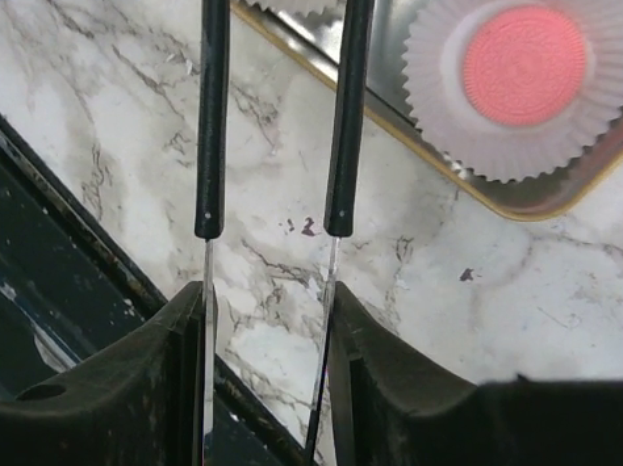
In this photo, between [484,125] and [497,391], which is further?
[484,125]

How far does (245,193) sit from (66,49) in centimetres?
11.2

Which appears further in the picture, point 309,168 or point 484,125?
point 309,168

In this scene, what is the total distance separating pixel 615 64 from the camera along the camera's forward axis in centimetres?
18.3

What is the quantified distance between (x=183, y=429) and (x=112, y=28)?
0.208 metres

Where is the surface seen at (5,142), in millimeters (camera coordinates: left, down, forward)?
(166, -49, 270)

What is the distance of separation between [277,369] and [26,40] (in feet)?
0.703

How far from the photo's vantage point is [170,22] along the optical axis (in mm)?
230

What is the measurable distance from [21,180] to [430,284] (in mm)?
226

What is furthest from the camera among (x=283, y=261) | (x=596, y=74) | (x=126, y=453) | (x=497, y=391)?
(x=283, y=261)

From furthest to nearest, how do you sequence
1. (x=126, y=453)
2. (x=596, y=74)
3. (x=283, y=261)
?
(x=283, y=261)
(x=596, y=74)
(x=126, y=453)

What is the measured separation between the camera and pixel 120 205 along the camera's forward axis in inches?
10.60

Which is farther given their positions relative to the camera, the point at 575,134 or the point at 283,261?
the point at 283,261

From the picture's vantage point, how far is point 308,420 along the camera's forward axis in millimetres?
295

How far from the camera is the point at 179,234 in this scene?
10.57 inches

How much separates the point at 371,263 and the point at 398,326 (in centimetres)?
3.7

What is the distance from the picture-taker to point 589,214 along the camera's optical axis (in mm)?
226

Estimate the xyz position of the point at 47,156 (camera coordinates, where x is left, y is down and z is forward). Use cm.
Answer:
(14.0, -4.1, 26.7)

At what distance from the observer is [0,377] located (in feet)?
1.077

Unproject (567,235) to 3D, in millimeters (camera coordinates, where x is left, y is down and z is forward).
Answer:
(-113, 1, 231)

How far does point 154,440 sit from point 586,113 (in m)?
0.187

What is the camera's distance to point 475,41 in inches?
7.79

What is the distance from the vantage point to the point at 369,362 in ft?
0.280
